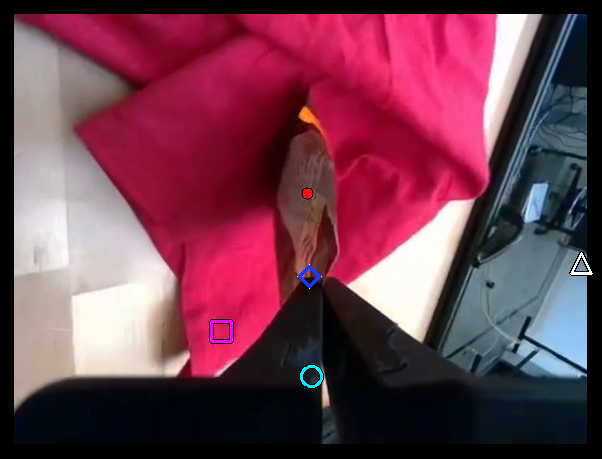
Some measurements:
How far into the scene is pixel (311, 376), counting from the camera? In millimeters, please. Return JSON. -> {"result_mm": 56}
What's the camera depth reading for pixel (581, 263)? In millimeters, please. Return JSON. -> {"result_mm": 3785}
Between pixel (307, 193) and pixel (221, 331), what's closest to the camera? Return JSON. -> {"result": "pixel (307, 193)"}
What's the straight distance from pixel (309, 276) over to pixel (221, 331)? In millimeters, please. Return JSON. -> {"result_mm": 123}
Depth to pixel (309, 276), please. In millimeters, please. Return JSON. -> {"result_mm": 114}
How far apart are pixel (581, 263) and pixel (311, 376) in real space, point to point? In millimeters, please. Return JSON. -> {"result_mm": 4597}
